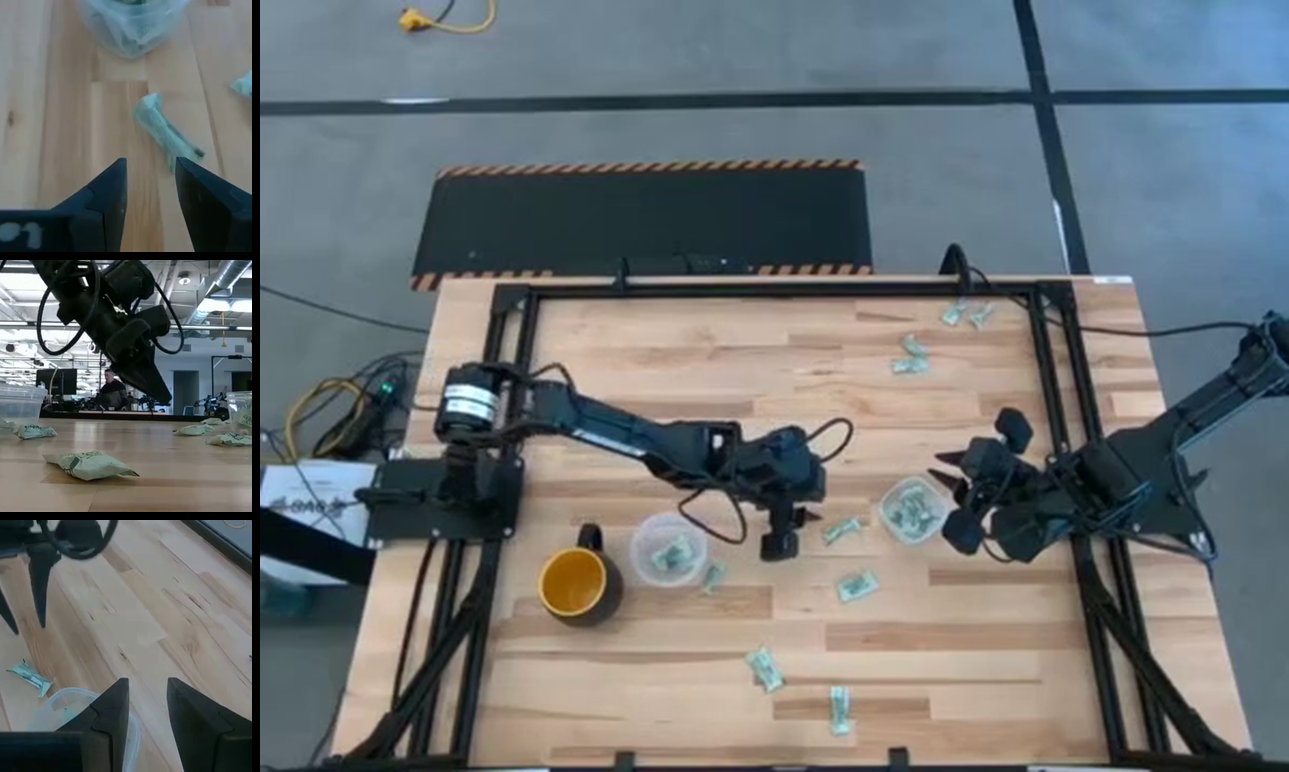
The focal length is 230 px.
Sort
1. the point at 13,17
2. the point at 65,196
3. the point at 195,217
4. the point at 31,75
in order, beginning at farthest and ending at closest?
the point at 13,17, the point at 31,75, the point at 65,196, the point at 195,217

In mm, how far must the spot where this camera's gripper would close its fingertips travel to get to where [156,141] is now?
54

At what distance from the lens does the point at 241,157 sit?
158 mm

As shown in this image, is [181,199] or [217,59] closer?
[181,199]

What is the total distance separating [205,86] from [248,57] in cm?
5.2

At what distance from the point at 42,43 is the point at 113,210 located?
0.17 meters

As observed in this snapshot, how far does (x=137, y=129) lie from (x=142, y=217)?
0.199 feet

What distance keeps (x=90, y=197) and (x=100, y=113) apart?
0.353 feet

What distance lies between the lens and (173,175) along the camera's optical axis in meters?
0.15

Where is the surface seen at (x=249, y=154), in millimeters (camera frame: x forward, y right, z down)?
(159, 89, 20)

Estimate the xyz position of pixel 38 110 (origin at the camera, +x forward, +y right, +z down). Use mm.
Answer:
(170, -65, -12)

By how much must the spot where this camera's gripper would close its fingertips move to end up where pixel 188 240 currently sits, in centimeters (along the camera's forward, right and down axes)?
(2.8, 2.5, 5.0)

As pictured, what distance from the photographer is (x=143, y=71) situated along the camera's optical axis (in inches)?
7.25

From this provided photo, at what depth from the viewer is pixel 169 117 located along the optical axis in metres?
0.17

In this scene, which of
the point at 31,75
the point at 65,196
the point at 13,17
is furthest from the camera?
the point at 13,17

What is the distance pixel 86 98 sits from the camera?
0.572ft

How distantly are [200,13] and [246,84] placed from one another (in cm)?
8.5

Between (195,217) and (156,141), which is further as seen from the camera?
(156,141)

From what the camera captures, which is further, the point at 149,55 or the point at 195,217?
the point at 149,55

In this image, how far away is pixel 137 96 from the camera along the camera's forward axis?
6.90 inches

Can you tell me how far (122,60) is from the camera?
0.617 feet

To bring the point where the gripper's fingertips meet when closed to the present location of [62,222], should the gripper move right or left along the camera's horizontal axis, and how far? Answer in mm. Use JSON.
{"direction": "left", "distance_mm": 23}

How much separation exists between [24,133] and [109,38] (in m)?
0.10

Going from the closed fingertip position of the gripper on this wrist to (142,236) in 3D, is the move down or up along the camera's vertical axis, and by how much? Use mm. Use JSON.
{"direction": "down", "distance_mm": 48}

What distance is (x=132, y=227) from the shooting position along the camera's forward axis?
5.52 inches

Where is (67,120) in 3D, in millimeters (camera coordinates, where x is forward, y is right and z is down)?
(167, -43, -4)

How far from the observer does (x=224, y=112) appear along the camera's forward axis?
0.561ft
